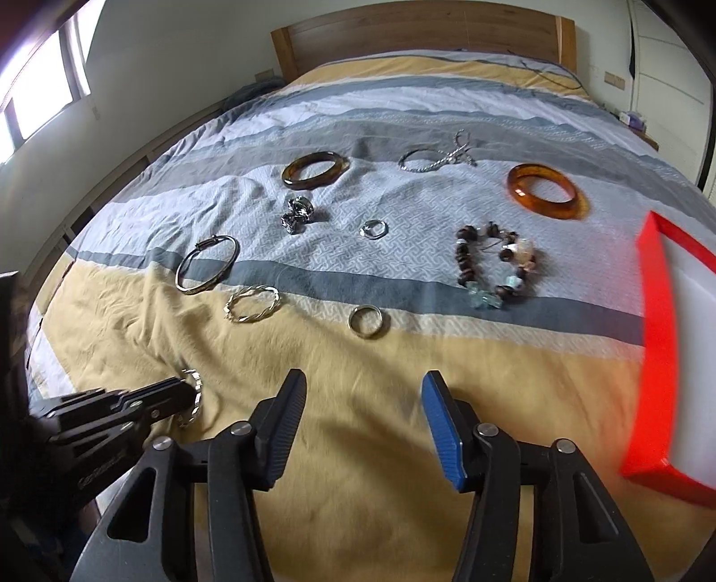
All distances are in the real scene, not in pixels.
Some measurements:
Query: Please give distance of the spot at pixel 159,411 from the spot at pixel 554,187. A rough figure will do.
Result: 36 cm.
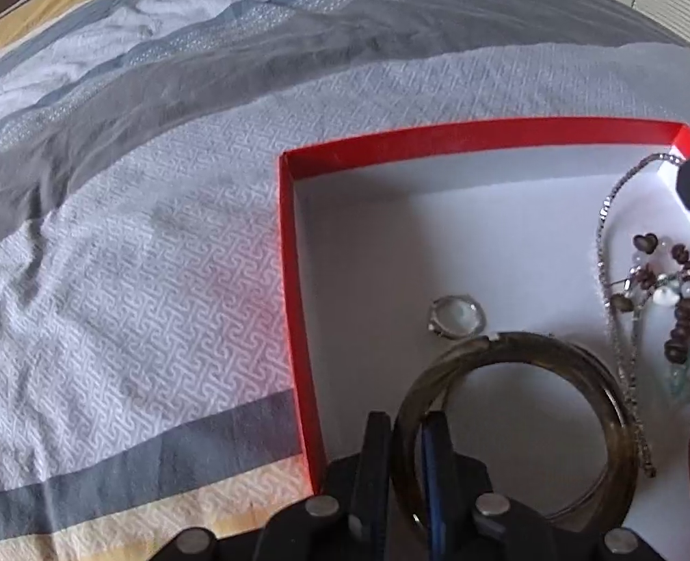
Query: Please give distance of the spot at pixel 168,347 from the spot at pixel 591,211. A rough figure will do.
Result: 19 cm.
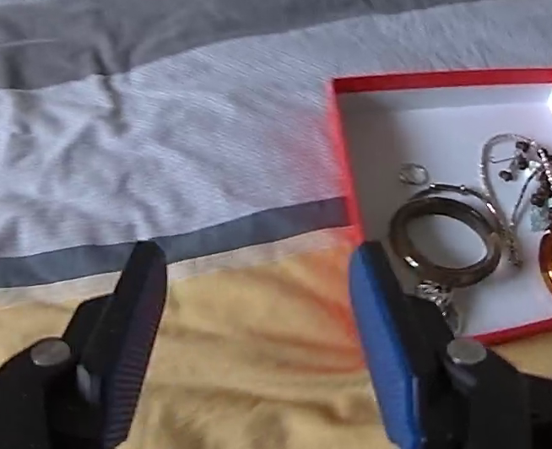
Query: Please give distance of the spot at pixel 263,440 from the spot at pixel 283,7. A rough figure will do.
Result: 38 cm.
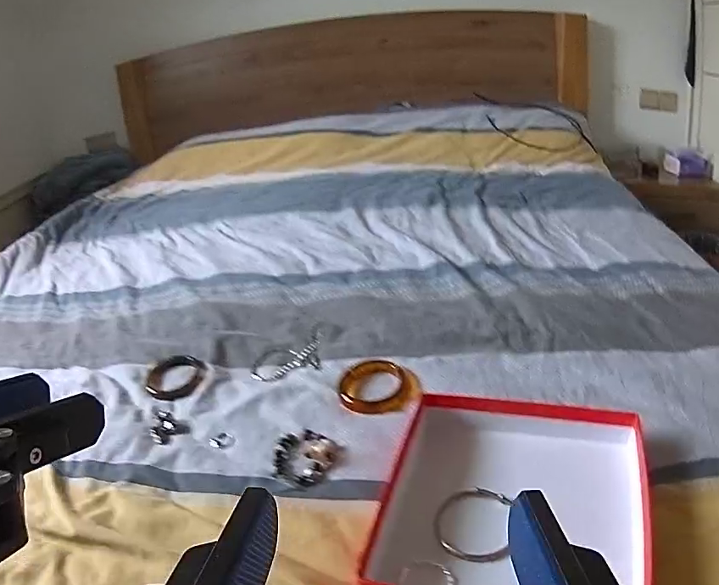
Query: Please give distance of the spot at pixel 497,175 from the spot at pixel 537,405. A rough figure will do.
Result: 100 cm.
